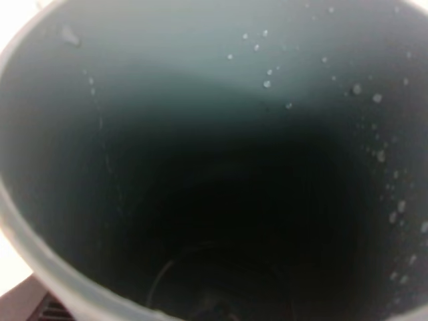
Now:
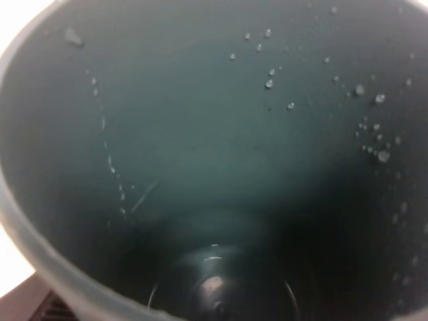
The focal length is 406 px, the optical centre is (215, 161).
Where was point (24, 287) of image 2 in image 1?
on the gripper
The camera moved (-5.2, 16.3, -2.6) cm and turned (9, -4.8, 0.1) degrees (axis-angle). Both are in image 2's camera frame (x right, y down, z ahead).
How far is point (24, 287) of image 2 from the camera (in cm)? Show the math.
Match in image 1: it moves with the camera, so can't triangulate
Depth by eye ≈ 8.4 cm
